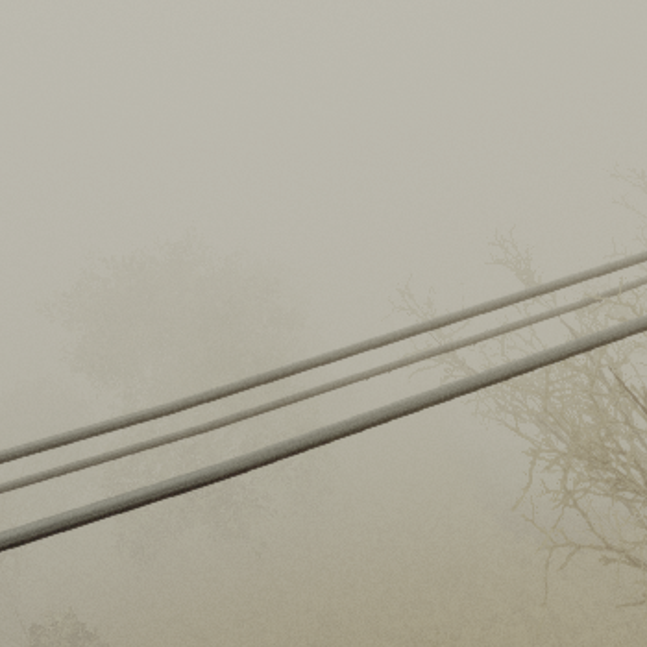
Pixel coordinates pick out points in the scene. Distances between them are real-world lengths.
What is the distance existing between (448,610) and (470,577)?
1.91m

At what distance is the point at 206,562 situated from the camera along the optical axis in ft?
111

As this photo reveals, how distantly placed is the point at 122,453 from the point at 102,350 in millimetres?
28640

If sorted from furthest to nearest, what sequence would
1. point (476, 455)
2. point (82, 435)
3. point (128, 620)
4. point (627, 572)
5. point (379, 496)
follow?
1. point (476, 455)
2. point (379, 496)
3. point (128, 620)
4. point (627, 572)
5. point (82, 435)

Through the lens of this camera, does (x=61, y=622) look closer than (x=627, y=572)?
No

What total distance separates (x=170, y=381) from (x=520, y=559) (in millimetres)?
21749

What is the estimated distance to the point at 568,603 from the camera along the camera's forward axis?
20.4 metres

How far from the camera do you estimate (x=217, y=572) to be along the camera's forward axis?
30711 mm

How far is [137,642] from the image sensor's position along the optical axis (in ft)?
86.1

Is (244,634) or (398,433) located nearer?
(244,634)

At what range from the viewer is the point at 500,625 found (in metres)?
19.9

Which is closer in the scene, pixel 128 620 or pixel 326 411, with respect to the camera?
pixel 128 620

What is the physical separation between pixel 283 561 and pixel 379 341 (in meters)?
29.5

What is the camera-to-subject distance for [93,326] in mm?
30061

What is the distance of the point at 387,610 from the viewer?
74.0ft

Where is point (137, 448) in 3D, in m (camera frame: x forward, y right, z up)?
(4.89, -1.61, -1.09)

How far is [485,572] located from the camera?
78.1 feet

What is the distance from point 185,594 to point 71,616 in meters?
7.25

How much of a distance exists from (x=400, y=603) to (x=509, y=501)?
9.59 metres

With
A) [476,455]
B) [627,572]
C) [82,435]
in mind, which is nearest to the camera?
[82,435]
